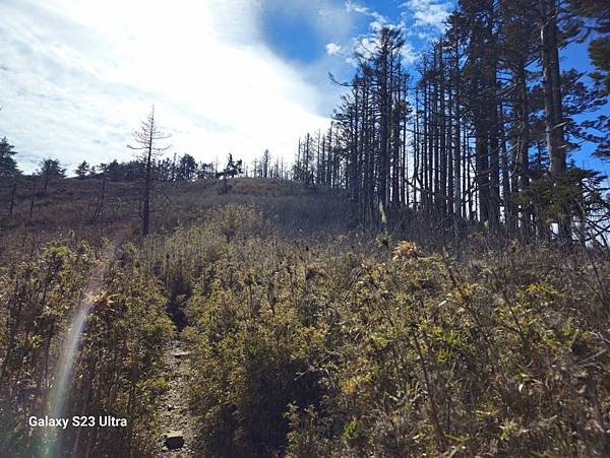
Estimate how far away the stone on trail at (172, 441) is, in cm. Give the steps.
Opposite edges: (163, 440), (184, 440)
True size ≈ 19.7 cm
Size in pixels = 184 − 163 = 21 px
Focal length ≈ 360 px
Distance = focal length × true size / size in pixels = 360 × 19.7 / 21 = 337.7 cm
